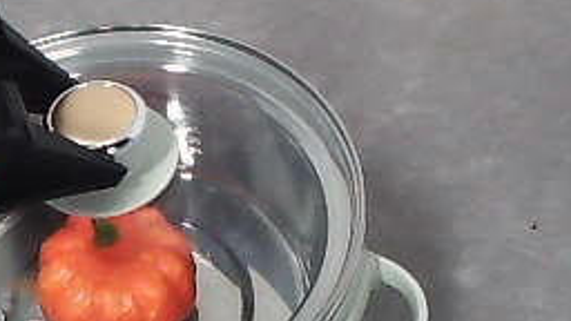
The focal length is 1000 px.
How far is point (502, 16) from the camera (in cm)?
74.7
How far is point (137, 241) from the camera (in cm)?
50.5
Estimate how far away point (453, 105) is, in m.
0.692
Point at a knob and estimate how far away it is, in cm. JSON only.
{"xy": [97, 110], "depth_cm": 43.9}
